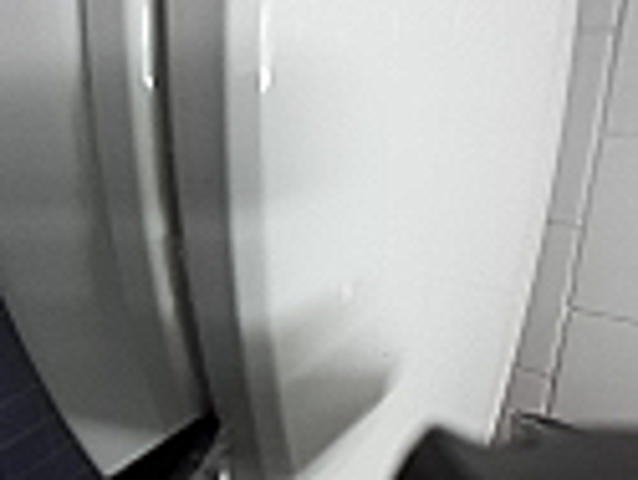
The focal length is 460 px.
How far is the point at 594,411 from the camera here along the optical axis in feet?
1.530

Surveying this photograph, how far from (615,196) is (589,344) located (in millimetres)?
143

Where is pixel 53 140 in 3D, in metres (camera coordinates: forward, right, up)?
(0.108, -0.065, 0.025)

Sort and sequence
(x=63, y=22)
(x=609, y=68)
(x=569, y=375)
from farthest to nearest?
(x=569, y=375), (x=609, y=68), (x=63, y=22)

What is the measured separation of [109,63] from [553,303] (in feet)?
1.544

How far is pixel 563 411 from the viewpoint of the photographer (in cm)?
48.2

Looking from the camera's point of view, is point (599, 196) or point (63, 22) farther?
point (599, 196)

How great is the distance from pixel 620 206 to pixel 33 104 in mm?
454

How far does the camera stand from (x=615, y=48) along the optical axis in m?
0.397

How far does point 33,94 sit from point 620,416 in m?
0.539

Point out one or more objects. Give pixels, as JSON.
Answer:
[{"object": "bowl", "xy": [22, 232]}]

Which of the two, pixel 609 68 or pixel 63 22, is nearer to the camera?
pixel 63 22

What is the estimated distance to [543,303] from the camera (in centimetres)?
46.9

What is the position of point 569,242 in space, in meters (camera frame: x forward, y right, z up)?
(0.446, 0.231, -0.003)

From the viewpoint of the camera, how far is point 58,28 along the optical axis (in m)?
0.099

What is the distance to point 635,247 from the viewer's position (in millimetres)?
420

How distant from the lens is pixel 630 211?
0.416m

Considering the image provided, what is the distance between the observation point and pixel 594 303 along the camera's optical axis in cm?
44.5
